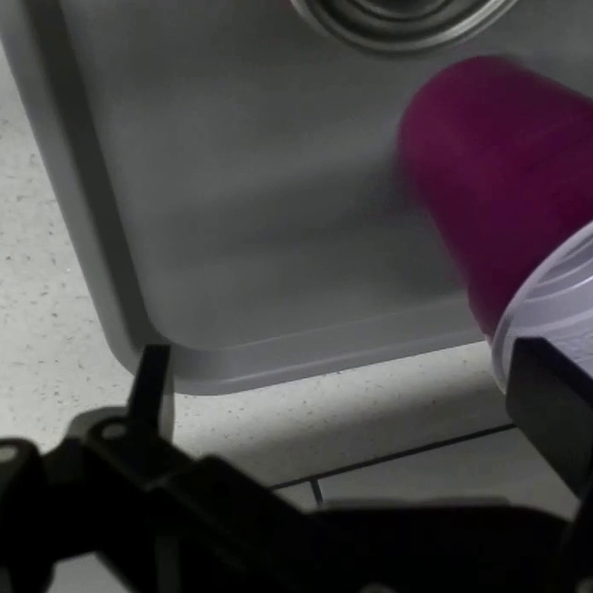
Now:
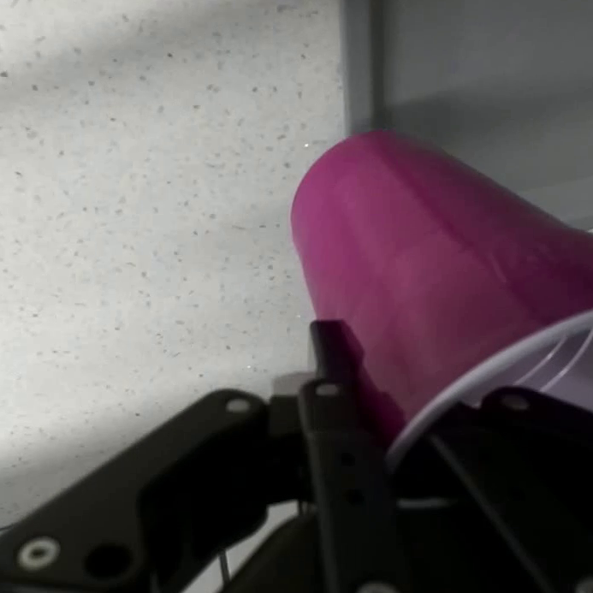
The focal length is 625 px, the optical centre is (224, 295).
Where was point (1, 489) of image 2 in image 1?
out of view
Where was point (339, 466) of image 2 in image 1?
on the gripper
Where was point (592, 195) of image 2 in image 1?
[350, 337]
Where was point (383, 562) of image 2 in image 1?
on the gripper
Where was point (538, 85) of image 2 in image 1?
[279, 253]
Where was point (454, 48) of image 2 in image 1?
[191, 227]
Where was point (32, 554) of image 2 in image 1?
on the gripper
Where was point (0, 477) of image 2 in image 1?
out of view
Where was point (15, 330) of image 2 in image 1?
out of view
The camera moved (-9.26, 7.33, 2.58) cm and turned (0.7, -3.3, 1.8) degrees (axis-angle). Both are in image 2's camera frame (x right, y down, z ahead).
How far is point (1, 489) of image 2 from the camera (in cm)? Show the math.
Match in image 1: out of view, so can't triangulate
Depth by eye ≈ 39.7 cm
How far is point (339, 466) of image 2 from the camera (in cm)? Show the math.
Match in image 1: it moves with the camera, so can't triangulate
Depth by eye ≈ 9.5 cm
